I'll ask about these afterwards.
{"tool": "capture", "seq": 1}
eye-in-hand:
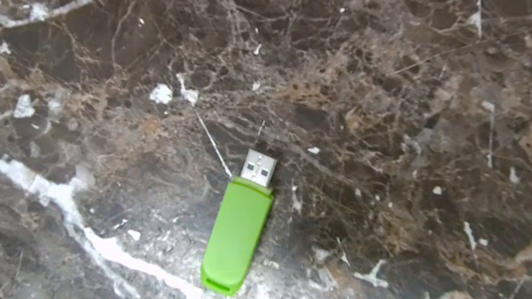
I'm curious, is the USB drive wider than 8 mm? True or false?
true
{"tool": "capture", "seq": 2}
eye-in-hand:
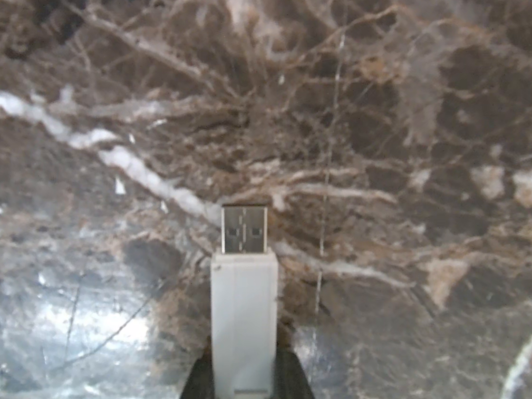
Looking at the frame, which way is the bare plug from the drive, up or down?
up
